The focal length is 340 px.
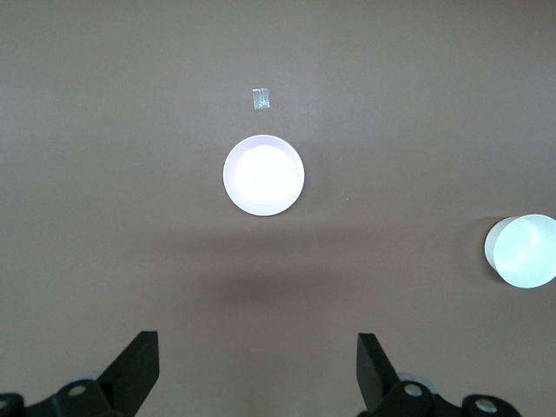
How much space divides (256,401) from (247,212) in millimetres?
349

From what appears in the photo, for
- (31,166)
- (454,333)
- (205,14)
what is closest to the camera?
(205,14)

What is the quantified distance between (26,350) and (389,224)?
66.6cm

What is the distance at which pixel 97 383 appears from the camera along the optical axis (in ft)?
0.355

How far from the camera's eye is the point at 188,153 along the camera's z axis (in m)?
0.535

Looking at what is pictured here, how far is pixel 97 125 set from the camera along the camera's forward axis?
0.525 meters

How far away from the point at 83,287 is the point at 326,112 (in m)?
0.498

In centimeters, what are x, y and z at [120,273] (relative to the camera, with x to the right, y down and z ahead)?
(-27.1, 10.3, 56.6)

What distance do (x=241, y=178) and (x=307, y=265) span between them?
0.182 meters

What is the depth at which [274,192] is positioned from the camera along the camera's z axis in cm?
54.3

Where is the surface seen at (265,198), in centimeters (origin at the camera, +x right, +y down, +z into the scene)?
(-2.5, -2.2, 54.3)

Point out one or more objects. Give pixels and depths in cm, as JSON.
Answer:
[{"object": "white bowl", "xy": [521, 250], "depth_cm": 55.9}]

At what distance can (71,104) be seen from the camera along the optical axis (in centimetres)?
51.8

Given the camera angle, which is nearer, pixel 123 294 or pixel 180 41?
pixel 180 41

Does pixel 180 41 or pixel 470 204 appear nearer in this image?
pixel 180 41

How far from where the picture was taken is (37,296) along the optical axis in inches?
22.46

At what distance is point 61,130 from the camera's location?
525mm

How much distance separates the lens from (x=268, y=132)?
20.94 inches
